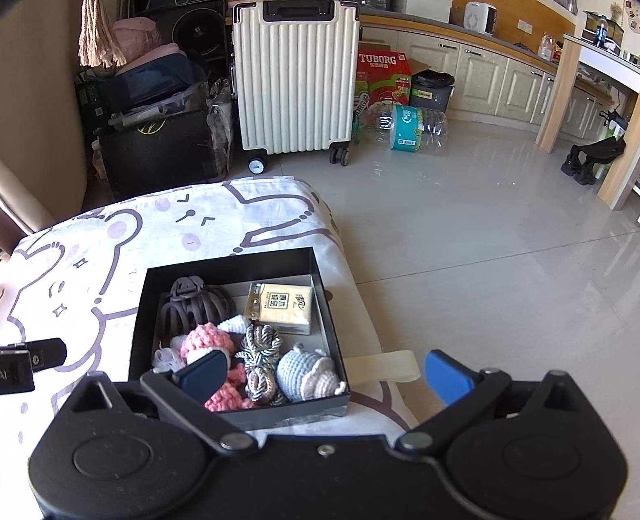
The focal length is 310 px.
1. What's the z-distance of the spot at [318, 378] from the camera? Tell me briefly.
I'd estimate 24.9 cm.
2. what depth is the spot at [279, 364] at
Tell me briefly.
It's roughly 26.8 cm from the lens.
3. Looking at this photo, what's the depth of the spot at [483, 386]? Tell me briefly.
About 7.2 cm from the camera.
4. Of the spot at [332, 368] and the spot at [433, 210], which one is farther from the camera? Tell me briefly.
The spot at [433, 210] is deeper.
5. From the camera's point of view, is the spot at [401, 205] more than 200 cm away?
no
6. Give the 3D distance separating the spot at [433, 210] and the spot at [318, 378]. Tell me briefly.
It comes to 69.7 cm.
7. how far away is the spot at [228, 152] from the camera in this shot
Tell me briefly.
Approximately 87.1 cm.
